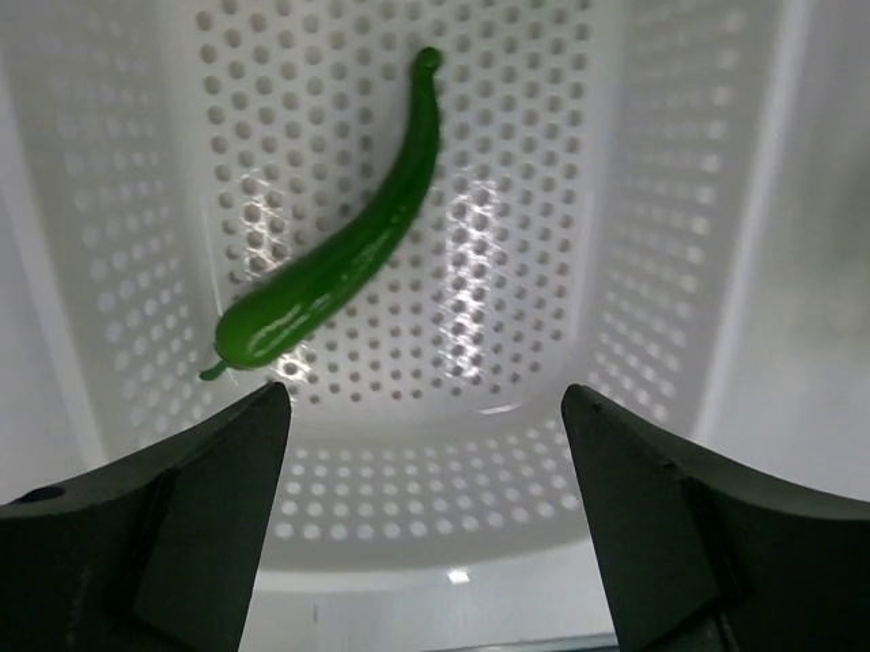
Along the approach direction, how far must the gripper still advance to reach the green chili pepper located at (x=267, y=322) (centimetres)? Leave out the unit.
6.8

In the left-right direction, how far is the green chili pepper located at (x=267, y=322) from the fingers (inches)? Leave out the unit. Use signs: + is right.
-2.8

